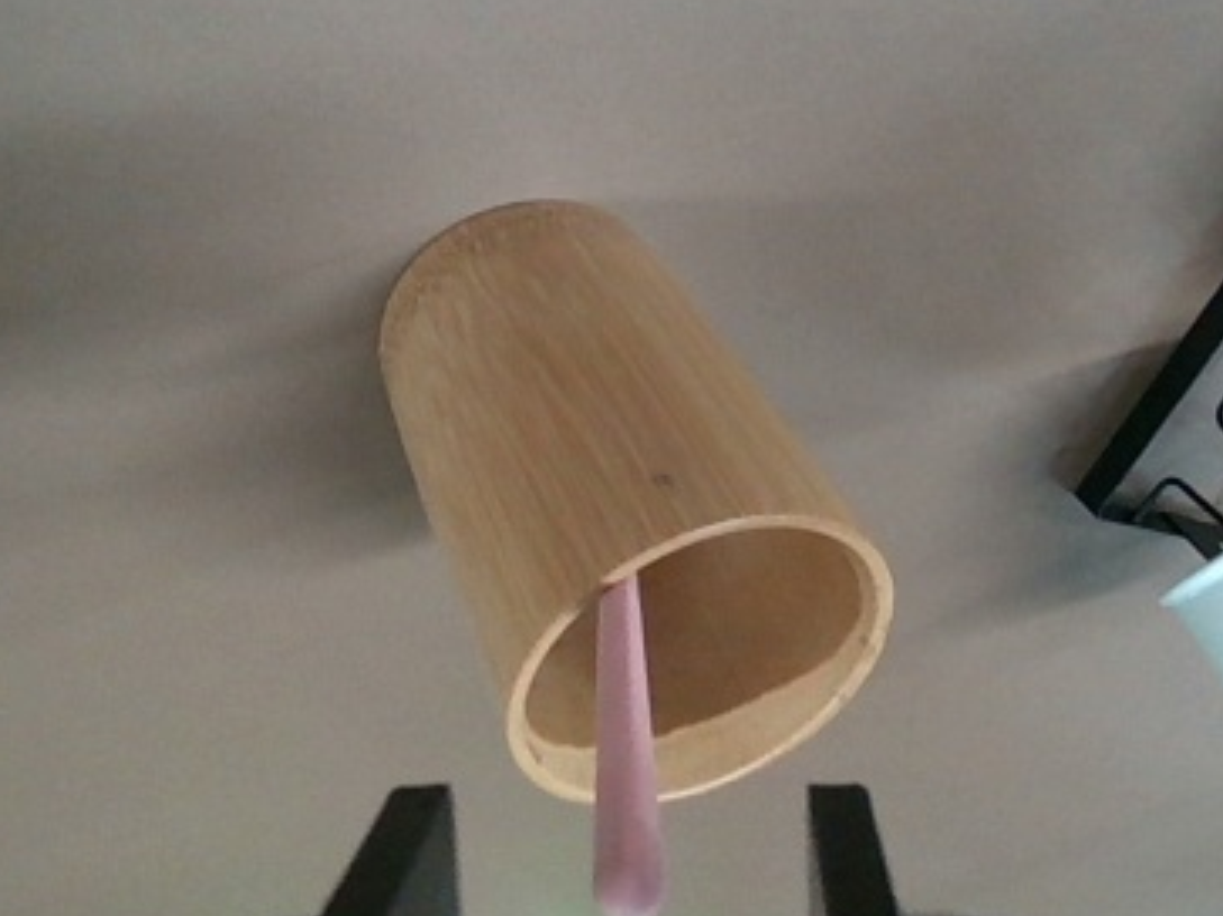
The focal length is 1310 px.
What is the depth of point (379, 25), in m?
0.284
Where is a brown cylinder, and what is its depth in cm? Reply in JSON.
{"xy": [614, 503], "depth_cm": 23.9}
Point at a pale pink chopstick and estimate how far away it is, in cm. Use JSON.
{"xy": [618, 749], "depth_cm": 17.6}
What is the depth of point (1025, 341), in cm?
42.9
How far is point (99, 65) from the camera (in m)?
0.266
